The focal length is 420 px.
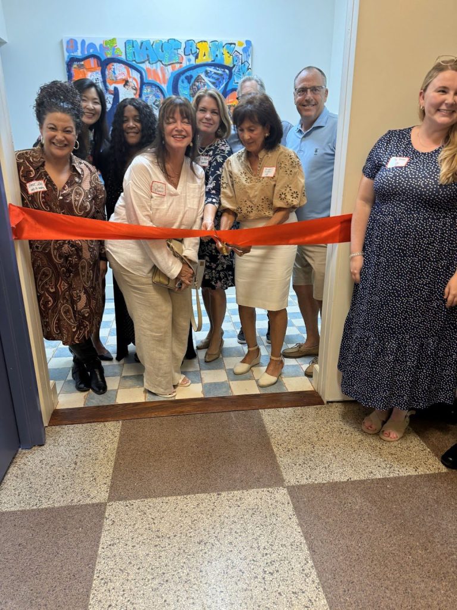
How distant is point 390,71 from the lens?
1.86m

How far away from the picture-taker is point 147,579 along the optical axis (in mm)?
1372

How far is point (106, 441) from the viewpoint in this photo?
80.3 inches

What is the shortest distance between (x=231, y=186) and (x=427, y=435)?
1.62m

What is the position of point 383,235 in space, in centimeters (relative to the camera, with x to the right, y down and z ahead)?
(65, -30, 179)

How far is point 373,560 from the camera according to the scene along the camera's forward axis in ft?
4.74

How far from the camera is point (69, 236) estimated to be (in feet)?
6.48

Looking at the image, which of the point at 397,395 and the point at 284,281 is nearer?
the point at 397,395

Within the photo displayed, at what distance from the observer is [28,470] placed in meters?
1.86

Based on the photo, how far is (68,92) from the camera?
6.31 feet

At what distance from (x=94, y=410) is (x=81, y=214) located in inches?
40.3

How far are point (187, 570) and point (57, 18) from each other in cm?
430

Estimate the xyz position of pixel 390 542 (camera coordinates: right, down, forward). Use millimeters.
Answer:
(575, 846, 1508)

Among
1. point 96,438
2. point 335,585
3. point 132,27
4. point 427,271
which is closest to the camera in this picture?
point 335,585

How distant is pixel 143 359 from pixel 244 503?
0.99 meters

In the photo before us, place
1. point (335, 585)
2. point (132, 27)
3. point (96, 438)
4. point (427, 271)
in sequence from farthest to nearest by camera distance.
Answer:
1. point (132, 27)
2. point (96, 438)
3. point (427, 271)
4. point (335, 585)

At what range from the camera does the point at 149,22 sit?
380 centimetres

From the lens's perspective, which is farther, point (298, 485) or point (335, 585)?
point (298, 485)

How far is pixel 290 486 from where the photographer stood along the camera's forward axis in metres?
1.76

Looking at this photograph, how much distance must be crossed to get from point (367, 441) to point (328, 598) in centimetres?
85

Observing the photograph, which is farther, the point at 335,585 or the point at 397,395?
the point at 397,395

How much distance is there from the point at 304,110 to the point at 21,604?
264cm

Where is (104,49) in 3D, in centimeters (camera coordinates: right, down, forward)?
(-111, -228, 379)
